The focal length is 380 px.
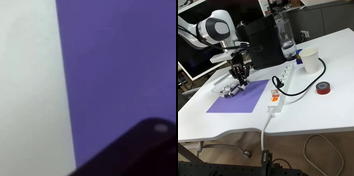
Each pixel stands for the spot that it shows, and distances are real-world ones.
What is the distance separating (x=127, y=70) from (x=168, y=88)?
2.7cm

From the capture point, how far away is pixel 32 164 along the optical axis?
9.83 inches

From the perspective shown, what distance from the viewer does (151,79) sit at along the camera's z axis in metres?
0.23

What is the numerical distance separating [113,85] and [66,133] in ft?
0.14

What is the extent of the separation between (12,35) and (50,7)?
0.03 metres

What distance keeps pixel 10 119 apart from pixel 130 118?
7.2 centimetres

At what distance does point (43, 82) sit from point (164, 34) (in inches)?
3.06

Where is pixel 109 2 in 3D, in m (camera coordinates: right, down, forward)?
(0.013, -0.050, 0.223)

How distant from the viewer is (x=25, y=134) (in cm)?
24.7

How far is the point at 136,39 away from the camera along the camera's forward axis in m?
0.22

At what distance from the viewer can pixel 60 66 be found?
0.774 feet

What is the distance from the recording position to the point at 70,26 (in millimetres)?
230

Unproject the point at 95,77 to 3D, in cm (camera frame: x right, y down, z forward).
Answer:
(0.4, -0.6, 23.3)

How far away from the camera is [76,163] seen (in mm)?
244

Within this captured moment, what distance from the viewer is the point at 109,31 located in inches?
8.90

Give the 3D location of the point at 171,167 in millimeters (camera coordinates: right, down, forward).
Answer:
(26, 25, 118)

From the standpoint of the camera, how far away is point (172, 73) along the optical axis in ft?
0.73

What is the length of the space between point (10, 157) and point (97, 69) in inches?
3.00
